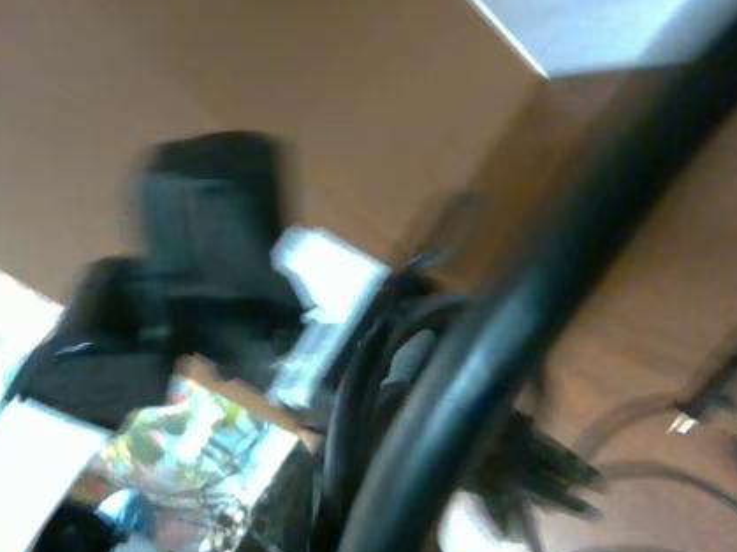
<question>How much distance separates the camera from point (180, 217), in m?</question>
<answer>Approx. 0.231 metres.</answer>
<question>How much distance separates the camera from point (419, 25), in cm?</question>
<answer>Approx. 94.4 centimetres.</answer>
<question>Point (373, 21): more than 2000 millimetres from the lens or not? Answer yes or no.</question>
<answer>No.</answer>
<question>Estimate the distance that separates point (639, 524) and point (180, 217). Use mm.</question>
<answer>Approx. 489 millimetres.</answer>
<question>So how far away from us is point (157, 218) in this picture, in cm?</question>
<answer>Approx. 23.5 centimetres.</answer>
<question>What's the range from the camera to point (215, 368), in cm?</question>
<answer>Approx. 27.4 centimetres.</answer>
